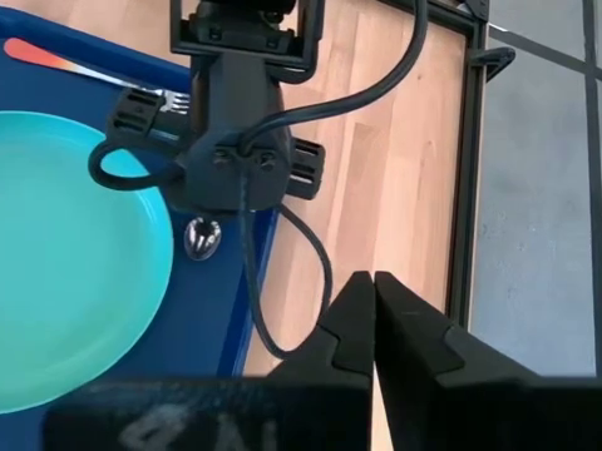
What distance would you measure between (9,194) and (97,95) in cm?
12.8

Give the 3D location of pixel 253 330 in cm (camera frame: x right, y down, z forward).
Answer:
(-4.7, 10.7, 41.9)

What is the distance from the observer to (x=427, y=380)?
0.06m

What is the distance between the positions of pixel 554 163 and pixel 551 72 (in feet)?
1.39

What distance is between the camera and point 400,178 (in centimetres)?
50.1

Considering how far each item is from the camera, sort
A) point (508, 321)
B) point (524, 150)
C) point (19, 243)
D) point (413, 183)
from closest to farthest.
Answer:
point (19, 243) < point (413, 183) < point (508, 321) < point (524, 150)

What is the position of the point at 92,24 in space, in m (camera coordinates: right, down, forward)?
(-0.221, -0.214, 0.444)

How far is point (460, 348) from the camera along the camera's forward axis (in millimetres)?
63

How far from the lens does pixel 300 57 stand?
235mm

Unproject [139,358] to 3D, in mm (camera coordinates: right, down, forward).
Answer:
(-149, 124, 386)

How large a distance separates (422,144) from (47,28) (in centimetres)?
42.6

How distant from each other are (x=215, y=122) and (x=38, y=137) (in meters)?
0.27

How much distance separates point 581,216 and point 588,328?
0.43 meters

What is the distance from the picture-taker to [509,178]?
1479 mm

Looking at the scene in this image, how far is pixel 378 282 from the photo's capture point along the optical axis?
95mm

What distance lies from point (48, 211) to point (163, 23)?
0.24m

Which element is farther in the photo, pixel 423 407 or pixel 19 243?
pixel 19 243

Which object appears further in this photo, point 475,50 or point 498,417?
point 475,50

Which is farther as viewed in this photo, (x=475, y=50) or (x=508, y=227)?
(x=508, y=227)

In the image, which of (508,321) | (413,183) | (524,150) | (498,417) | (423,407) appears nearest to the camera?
(498,417)

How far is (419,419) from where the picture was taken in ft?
0.21

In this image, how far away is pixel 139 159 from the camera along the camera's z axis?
0.43 meters

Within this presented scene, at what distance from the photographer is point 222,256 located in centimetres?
42.6
